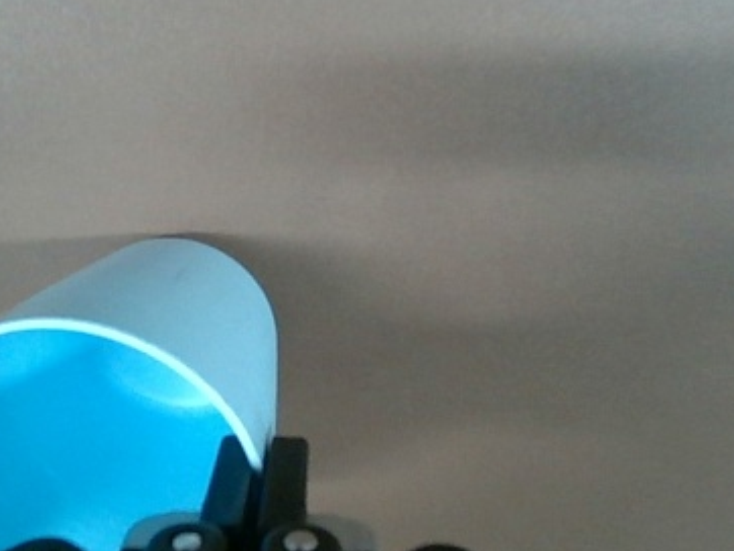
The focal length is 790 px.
3D dist pixel (552, 408) to the light-blue cup @ (94, 420): 5.5 inches.
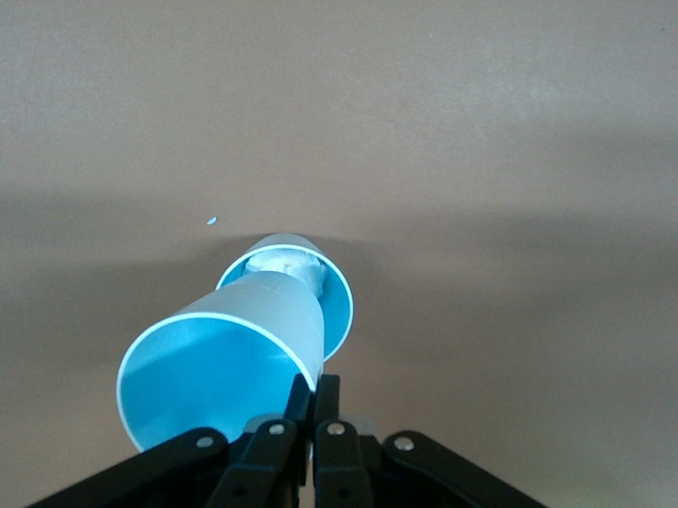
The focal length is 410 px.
3D dist the held blue cup @ (217, 361) to the standing blue cup @ (337, 292): 4.8 inches.
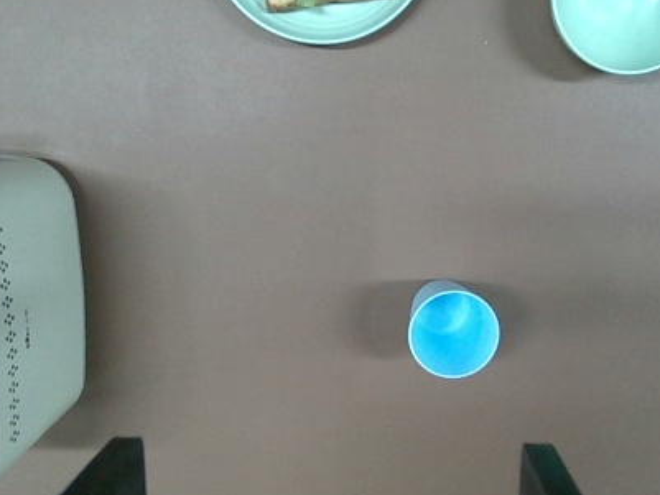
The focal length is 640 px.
3D dist the blue cup @ (453, 333) to pixel (492, 188): 5.6 inches.
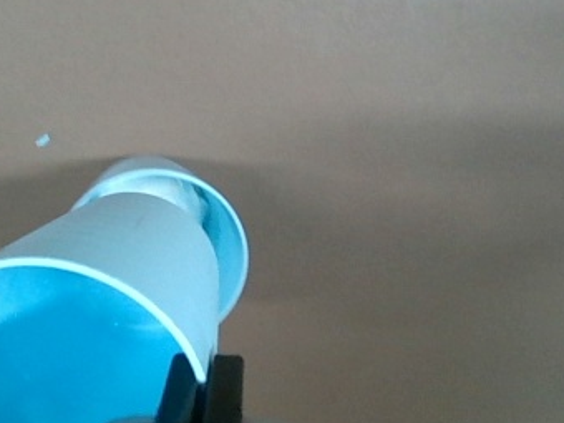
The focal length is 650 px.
3D dist pixel (302, 136) to the blue cup @ (60, 324): 6.6 inches.
